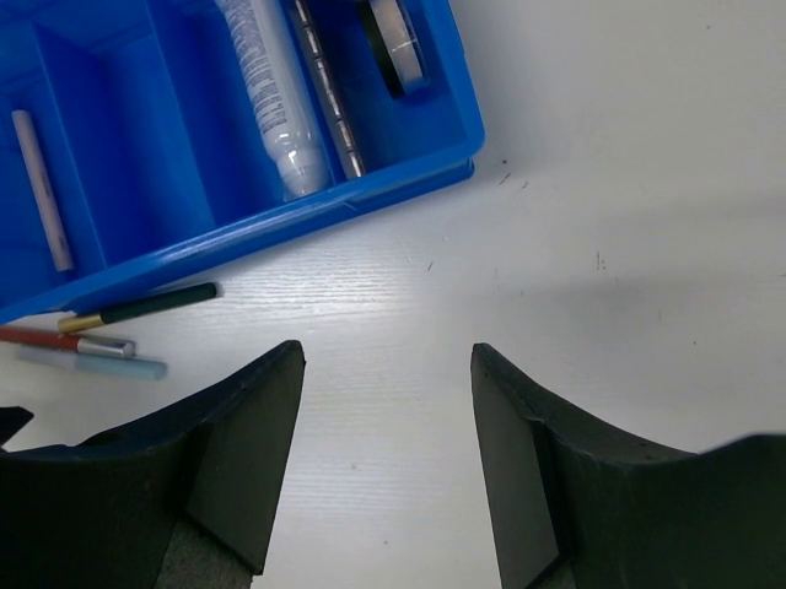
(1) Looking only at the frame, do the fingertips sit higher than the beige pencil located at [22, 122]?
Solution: no
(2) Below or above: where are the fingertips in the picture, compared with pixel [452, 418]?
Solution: above
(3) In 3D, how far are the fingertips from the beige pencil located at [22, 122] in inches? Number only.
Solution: 15.5
